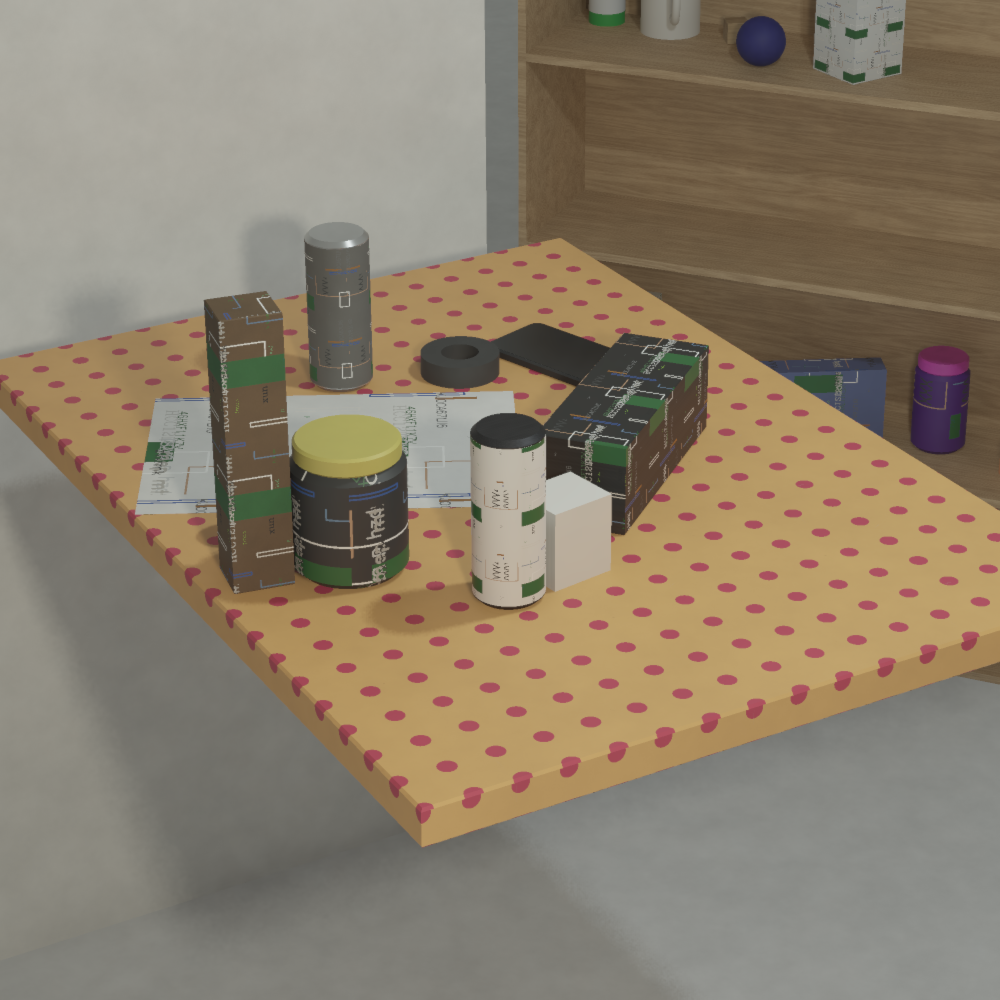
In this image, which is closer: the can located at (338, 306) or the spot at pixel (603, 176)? the can located at (338, 306)
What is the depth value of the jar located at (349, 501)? 6.4 ft
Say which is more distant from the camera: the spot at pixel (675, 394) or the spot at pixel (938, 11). the spot at pixel (938, 11)
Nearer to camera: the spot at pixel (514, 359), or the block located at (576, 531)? the block located at (576, 531)
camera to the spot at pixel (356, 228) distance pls 7.4 ft
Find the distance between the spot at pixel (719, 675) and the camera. 6.1 ft
